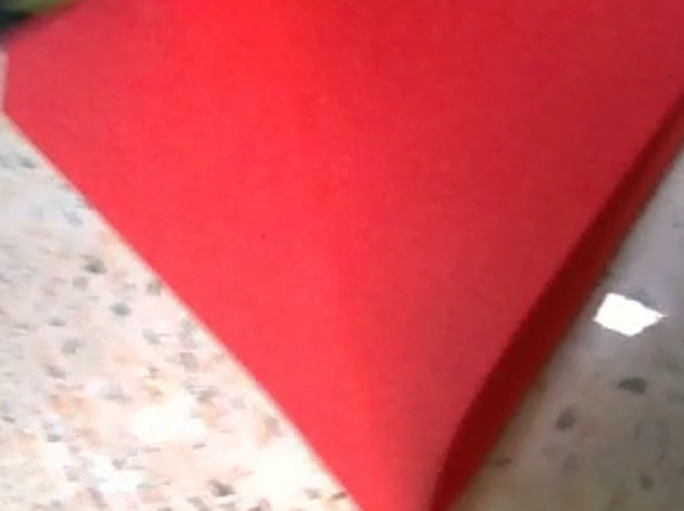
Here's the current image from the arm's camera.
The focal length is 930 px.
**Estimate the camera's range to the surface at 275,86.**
~100 mm

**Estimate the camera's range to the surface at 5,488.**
~185 mm

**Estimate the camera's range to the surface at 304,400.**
~110 mm

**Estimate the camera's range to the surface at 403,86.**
~87 mm

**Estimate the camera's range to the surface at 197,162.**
~113 mm

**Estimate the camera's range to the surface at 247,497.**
~125 mm

